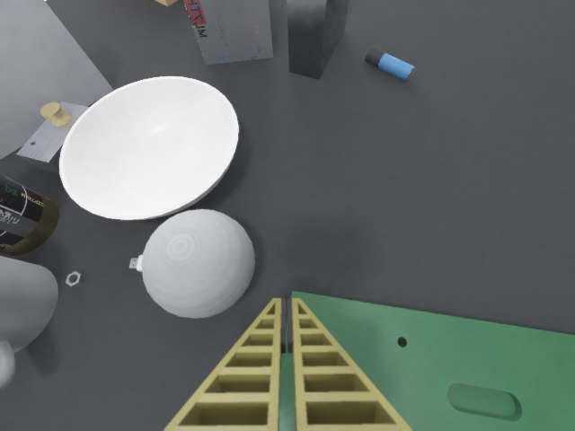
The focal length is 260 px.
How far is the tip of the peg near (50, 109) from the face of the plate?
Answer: Approximately 1.2 centimeters
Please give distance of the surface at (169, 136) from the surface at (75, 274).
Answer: Approximately 13.7 centimeters
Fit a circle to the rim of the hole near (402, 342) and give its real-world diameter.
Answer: Approximately 0.6 centimeters
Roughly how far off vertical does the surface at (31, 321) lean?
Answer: Approximately 0°
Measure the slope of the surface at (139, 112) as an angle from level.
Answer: Approximately 52°
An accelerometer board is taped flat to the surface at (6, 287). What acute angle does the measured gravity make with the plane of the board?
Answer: Approximately 0°
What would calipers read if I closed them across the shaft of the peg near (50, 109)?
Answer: Approximately 1.6 centimeters
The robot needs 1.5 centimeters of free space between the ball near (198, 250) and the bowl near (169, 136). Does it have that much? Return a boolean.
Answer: False
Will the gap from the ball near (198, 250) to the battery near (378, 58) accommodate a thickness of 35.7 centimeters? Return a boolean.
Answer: False
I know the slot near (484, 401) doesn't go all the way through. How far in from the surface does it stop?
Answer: Approximately 0.5 centimeters
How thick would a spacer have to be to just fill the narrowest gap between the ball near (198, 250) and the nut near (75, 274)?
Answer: Approximately 7.2 centimeters
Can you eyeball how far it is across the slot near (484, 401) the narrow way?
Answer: Approximately 1.4 centimeters
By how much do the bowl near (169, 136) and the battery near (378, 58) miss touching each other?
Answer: Approximately 16.2 centimeters
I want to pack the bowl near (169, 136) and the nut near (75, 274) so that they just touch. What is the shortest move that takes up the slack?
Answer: Approximately 5.2 centimeters
